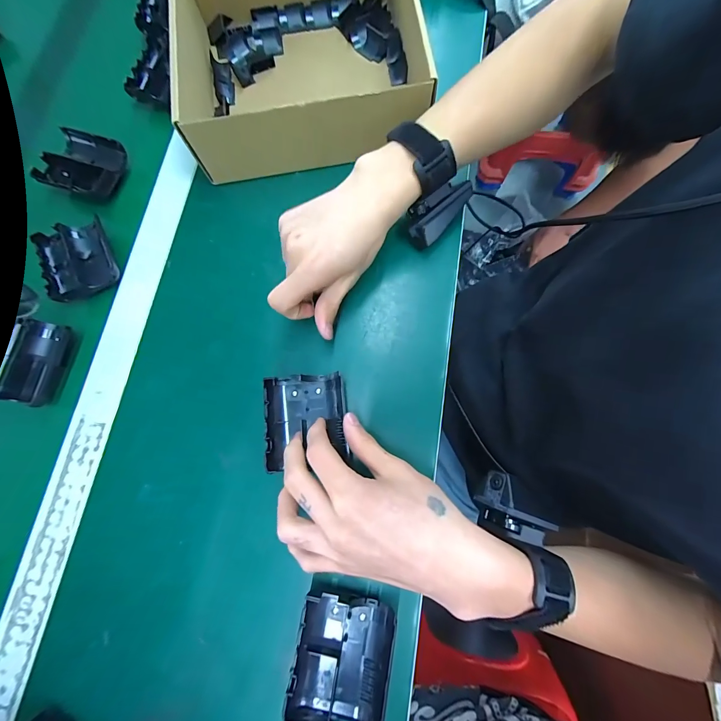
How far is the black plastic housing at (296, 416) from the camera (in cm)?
28.1
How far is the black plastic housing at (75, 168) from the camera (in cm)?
36.6
